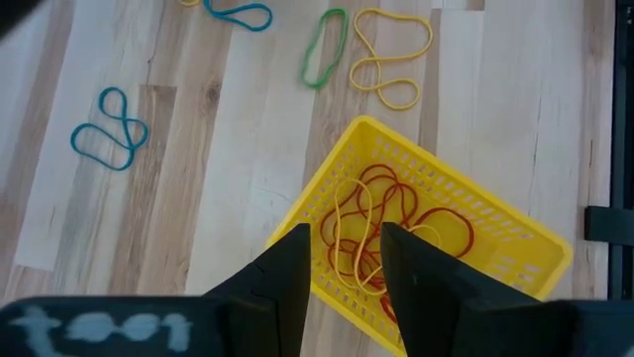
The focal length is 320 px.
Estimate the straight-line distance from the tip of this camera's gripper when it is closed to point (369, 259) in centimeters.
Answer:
15.0

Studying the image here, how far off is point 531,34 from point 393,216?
0.190 m

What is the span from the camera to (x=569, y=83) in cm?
25.3

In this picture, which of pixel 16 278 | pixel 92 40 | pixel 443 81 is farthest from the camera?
pixel 92 40

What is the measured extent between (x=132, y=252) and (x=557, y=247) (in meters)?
0.321

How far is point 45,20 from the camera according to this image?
33.1 centimetres

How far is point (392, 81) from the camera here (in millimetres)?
272

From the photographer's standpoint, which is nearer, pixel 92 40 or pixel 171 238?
pixel 171 238

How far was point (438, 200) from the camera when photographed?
245mm

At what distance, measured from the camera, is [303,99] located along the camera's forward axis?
281 mm

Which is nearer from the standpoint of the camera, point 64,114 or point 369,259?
point 369,259

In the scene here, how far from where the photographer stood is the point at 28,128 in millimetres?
315

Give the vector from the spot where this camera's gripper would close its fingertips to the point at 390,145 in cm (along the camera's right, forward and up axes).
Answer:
(3.8, 10.7, 4.4)

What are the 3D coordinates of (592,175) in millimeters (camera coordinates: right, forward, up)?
(208, 241, 5)

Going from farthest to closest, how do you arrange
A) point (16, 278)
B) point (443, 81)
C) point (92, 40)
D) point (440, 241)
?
point (92, 40) → point (16, 278) → point (443, 81) → point (440, 241)

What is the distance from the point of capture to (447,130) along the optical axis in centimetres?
26.0

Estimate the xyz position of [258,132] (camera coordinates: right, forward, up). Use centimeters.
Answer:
(-5.4, 28.2, 4.3)

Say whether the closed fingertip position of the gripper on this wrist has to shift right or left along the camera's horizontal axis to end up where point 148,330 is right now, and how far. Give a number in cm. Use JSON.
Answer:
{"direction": "left", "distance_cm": 2.9}

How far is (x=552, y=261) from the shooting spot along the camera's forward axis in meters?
0.191

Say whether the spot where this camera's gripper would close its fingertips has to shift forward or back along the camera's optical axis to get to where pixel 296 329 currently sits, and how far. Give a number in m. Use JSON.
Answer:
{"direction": "back", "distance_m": 0.033}

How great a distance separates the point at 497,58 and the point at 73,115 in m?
0.392

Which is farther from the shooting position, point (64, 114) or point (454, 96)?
point (64, 114)

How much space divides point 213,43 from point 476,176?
0.859 feet

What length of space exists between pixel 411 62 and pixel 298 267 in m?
0.246

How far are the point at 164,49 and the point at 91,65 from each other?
79mm

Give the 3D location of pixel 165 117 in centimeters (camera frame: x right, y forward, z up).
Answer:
(-14.2, 29.6, 6.0)

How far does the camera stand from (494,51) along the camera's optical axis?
0.265 meters
